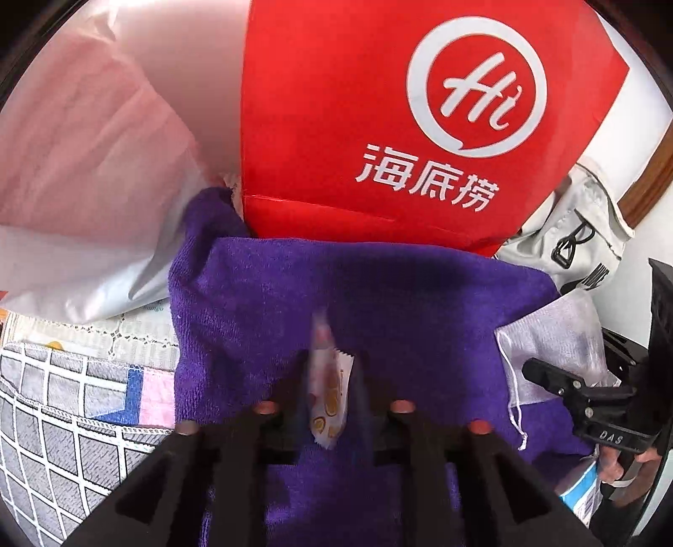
### Estimate how far from the lens the red paper bag at 379,126 is. (in meters) A rough figure will do. Tell me briefly. If it isn't there, say null.
The red paper bag at 379,126 is at a depth of 0.11m.

### I want to know how far the spot at 393,233 is from the camera. (in meters) A rough figure will do. Tell me briefly.
In camera coordinates, the spot at 393,233 has a depth of 0.17m.

### How far is the spot at 235,306 from me, looking through this camera? (in meters) A rough figure will do. Tell me briefly.
From where the picture was taken, the spot at 235,306 is about 0.14m away.

